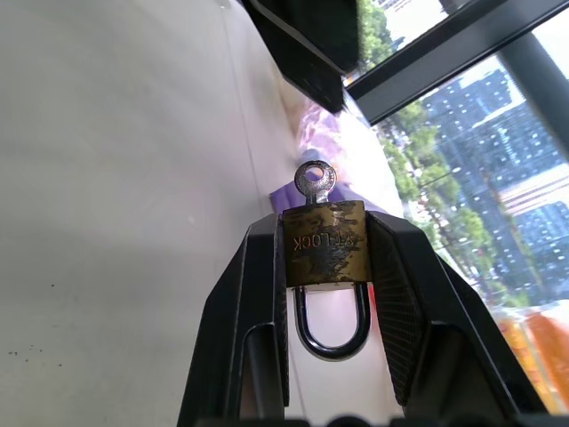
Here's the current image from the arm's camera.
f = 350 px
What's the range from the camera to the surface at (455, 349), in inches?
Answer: 2.3in
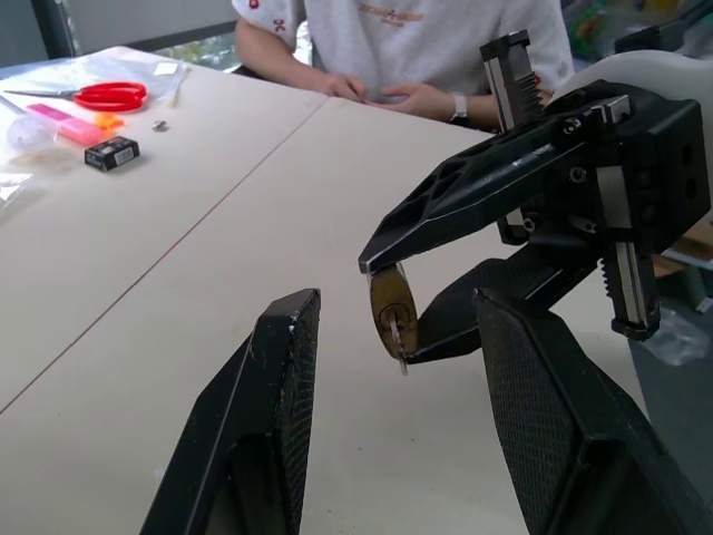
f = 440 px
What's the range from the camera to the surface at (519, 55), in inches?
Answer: 5.2in
